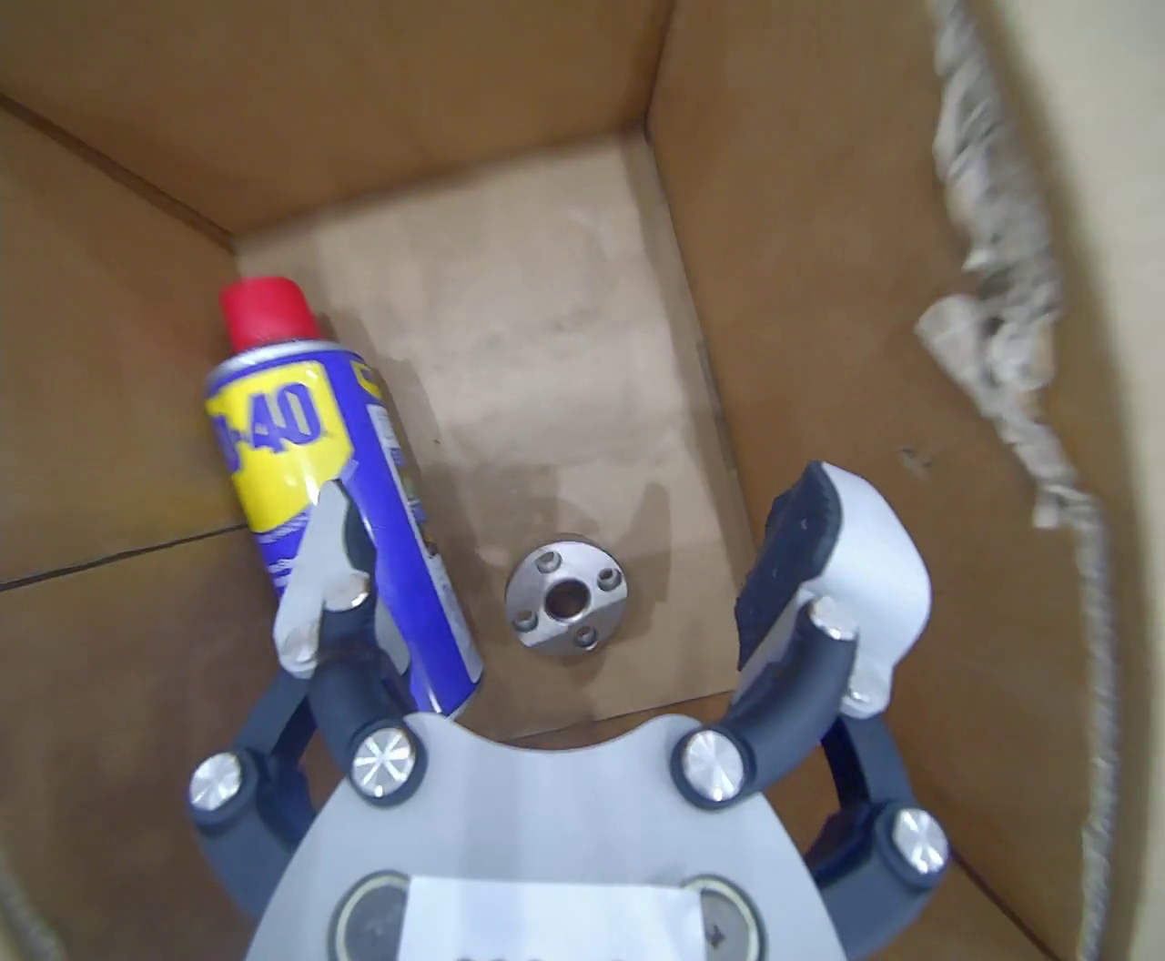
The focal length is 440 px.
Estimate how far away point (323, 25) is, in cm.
12.2
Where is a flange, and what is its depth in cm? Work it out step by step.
Position in the image: (565, 599)
Edges: (505, 596), (627, 596)
Apparent span = 627 − 505 = 122 px
Physical span ≈ 6.0 cm
Depth = focal length × physical span ÷ apparent span = 440 × 6.0 ÷ 122 = 21.6 cm
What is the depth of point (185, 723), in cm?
11.7
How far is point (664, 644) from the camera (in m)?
0.217
